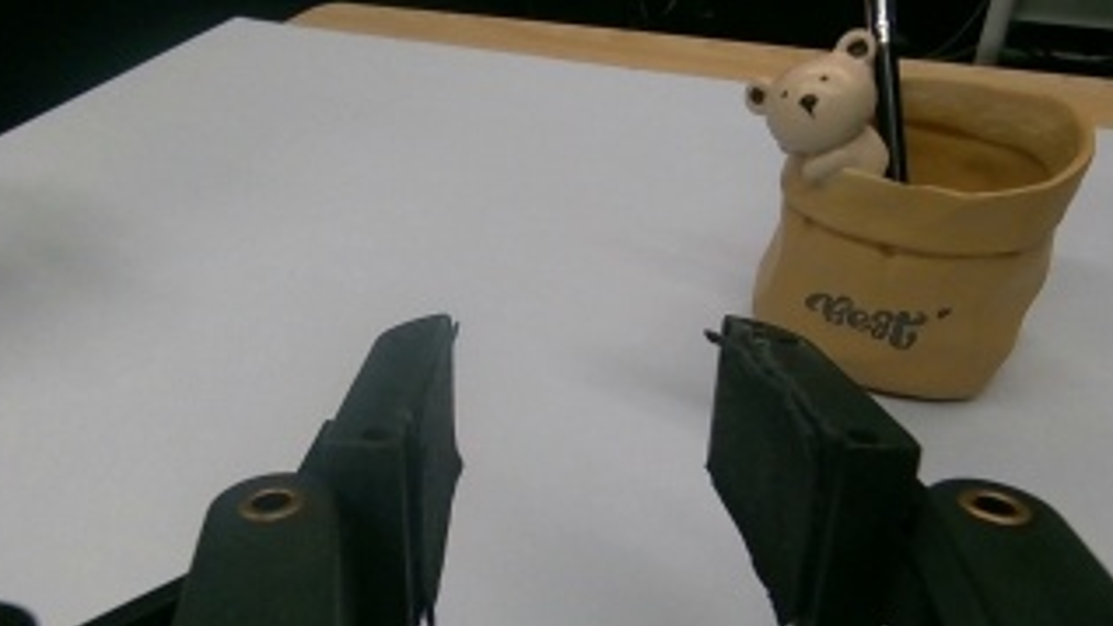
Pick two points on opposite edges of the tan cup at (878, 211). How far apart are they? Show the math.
Real size: about 7.5 cm
Opposite edges: (785, 175), (1043, 275)
Size in pixels = sqrt((1043 - 785)^2 + (275 - 175)^2) = 277 px
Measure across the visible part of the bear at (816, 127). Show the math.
Real size: about 3.2 cm
Opposite edges: (808, 60), (824, 181)
Size in pixels = sqrt((824 - 808)^2 + (181 - 60)^2) = 122 px
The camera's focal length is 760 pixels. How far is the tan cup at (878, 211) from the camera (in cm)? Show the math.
Distance from the camera = focal length * real size / size in pixels = 760 * 7.5 / 277 = 20.6 cm
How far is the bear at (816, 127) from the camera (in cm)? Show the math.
Distance from the camera = focal length * real size / size in pixels = 760 * 3.2 / 122 = 19.9 cm
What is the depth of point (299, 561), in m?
0.063
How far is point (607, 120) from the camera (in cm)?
41.4
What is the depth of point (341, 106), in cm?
48.4
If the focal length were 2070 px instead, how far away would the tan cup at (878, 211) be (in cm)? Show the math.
Distance from the camera = focal length * real size / size in pixels = 2070 * 7.5 / 277 = 56.0 cm
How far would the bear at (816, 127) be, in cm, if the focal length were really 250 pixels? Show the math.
Distance from the camera = focal length * real size / size in pixels = 250 * 3.2 / 122 = 6.6 cm
